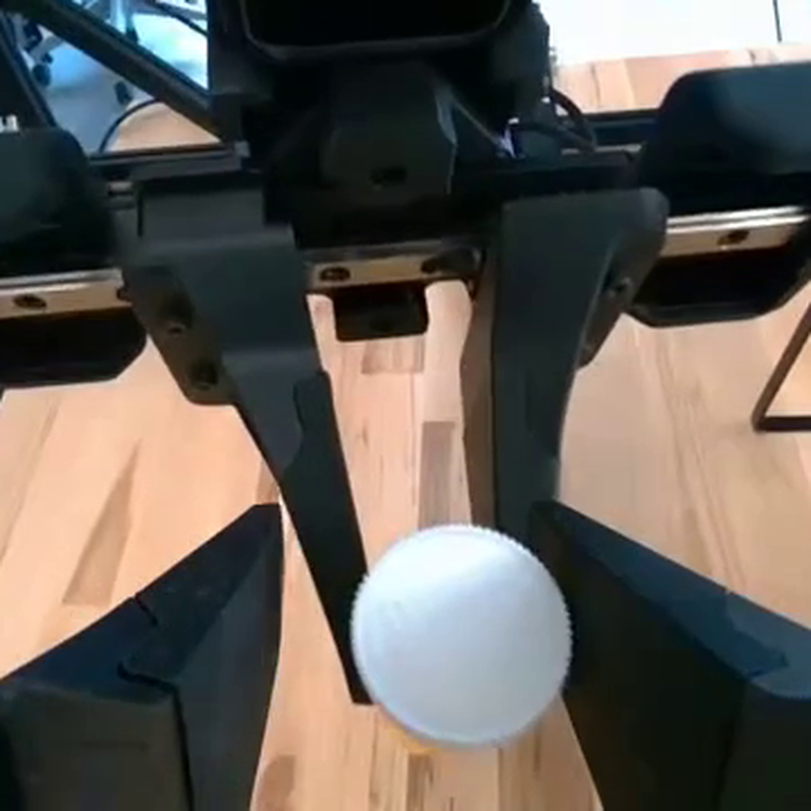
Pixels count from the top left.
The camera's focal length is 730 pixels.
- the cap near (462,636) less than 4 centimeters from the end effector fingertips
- Yes.
